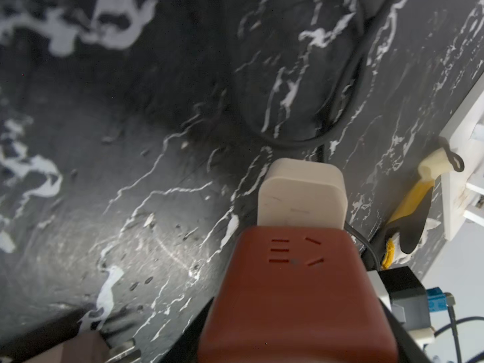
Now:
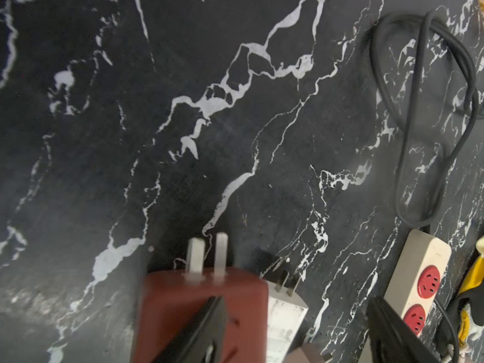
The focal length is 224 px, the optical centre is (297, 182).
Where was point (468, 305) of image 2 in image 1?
[397, 234]
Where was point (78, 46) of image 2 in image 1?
out of view
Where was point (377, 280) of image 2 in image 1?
[239, 225]
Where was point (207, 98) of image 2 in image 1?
out of view
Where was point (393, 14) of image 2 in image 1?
out of view
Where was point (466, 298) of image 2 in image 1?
[395, 227]
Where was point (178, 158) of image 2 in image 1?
out of view
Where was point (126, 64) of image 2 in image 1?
out of view
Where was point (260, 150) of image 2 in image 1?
out of view
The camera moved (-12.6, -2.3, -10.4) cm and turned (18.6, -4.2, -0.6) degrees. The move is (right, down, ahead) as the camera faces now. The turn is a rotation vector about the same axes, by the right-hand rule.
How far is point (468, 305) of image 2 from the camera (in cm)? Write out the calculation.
Match in image 1: (397, 234)
Lens distortion: small, but non-square pixels can throw off triangulation
Depth by eye ~ 39.1 cm
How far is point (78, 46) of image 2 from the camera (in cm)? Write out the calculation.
Match in image 1: out of view, so can't triangulate
Depth by eye ~ 10.1 cm
